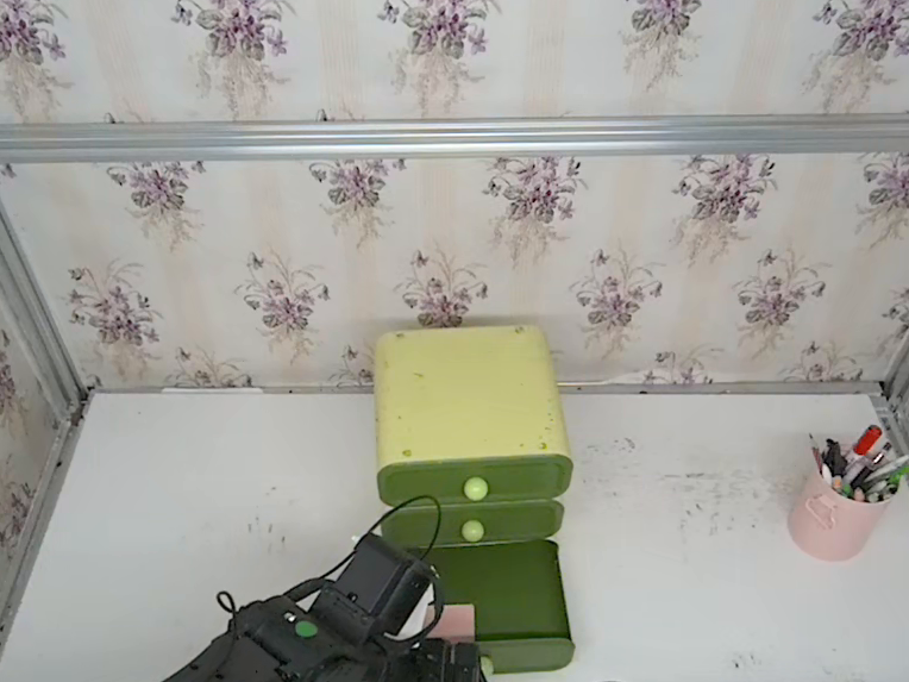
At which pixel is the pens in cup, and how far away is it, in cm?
(867, 469), 101.2 cm
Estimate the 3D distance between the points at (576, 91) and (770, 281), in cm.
38.7
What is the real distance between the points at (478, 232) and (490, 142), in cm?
13.8
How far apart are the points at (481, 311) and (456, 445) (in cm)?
36.9
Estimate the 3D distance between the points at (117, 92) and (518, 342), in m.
0.510
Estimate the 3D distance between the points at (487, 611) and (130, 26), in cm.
72.2
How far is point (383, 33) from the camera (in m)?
0.908
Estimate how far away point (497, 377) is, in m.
0.929
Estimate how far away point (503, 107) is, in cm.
97.3
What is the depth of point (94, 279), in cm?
112.7
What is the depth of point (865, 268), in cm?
113.3
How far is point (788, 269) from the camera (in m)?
1.140
